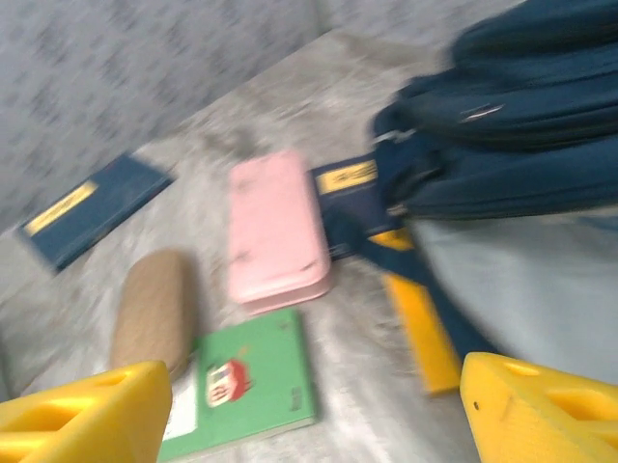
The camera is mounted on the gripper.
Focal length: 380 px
Prompt: If I stand where the camera is, which way do I move my hand to go from the dark blue book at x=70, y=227 to the green booklet, left or right?
Response: Right

Prompt: If the photo were cut along a vertical line running between the green booklet and the dark blue book, which piece would hold the dark blue book, the right or left one?
Response: Left

